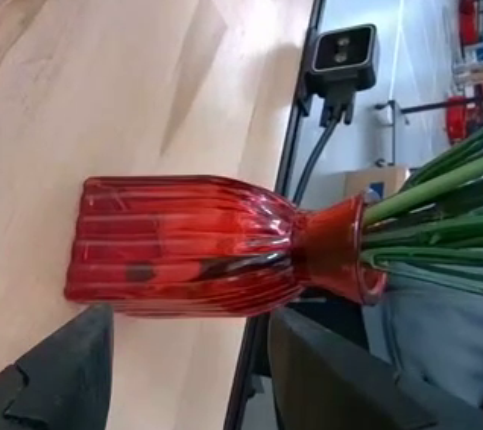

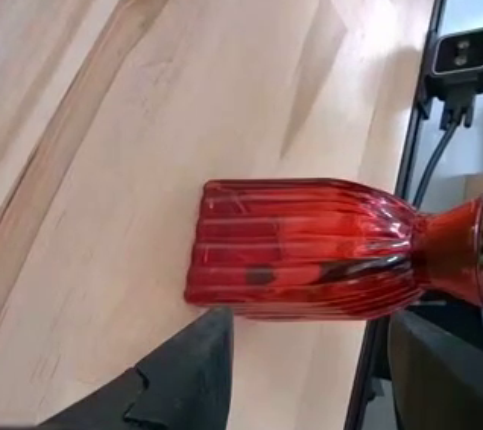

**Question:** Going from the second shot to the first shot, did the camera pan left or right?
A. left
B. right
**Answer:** B.

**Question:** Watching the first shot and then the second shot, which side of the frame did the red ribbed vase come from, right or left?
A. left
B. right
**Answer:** A.

